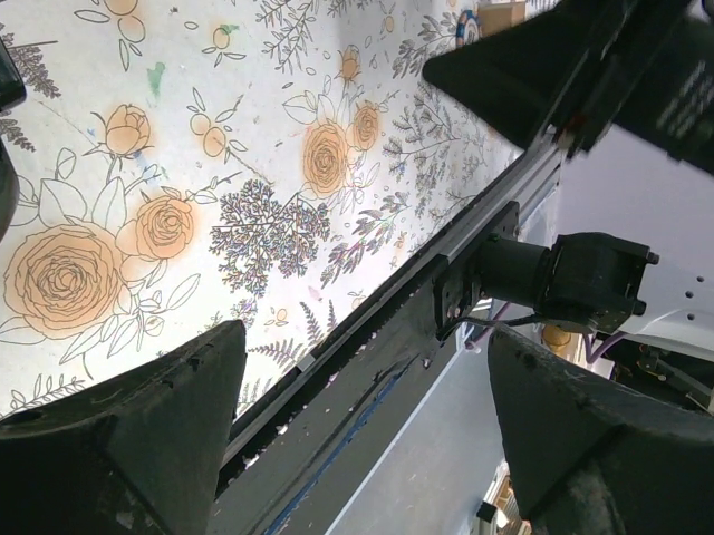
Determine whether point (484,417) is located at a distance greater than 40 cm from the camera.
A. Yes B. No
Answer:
A
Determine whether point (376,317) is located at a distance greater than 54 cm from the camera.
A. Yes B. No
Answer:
B
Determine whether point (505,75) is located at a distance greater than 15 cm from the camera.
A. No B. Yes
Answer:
B
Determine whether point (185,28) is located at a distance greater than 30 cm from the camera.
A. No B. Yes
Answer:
A
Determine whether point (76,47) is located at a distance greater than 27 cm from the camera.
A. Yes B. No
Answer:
B
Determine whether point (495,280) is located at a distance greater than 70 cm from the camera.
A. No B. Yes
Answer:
A
